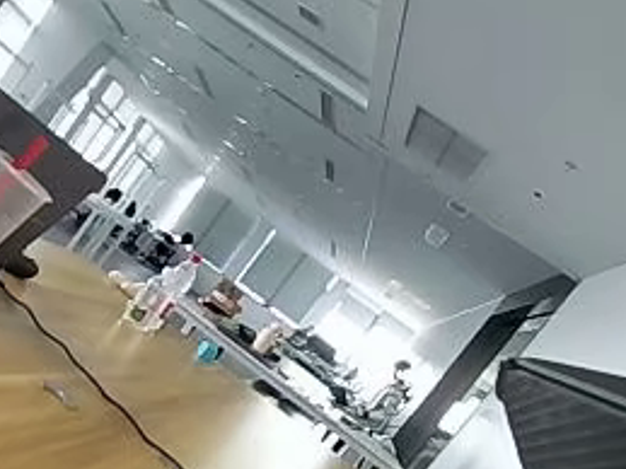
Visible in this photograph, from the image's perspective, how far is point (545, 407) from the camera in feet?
0.30

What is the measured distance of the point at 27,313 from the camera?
954 millimetres

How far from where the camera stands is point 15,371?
726mm

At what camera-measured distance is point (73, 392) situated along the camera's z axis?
784 mm

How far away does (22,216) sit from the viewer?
782mm

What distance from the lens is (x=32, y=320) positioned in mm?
940

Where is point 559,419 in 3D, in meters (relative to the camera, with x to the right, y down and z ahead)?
(0.028, 0.022, 0.087)

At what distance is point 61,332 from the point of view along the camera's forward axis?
0.98 meters

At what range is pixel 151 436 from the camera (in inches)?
32.80

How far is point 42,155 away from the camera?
811 millimetres
